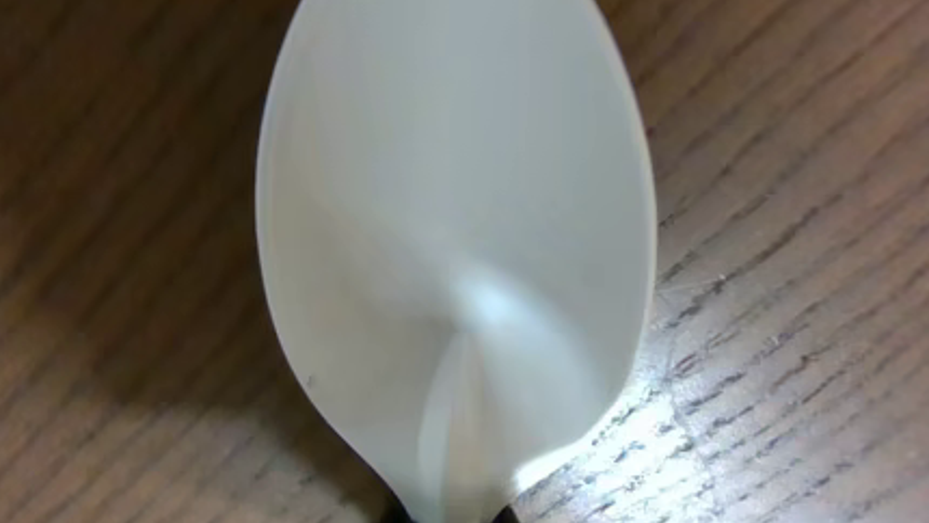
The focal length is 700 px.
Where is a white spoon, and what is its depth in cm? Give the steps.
Location: (456, 197)
Endpoints: (271, 306), (644, 306)
Span in the image = 644 - 271 = 373 px
Actual span ≈ 4.1 cm
Distance from the camera = focal length * actual span / span in the image = 700 * 4.1 / 373 = 7.7 cm
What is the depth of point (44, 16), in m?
0.065
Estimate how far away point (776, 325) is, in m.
0.079
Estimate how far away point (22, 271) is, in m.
0.076
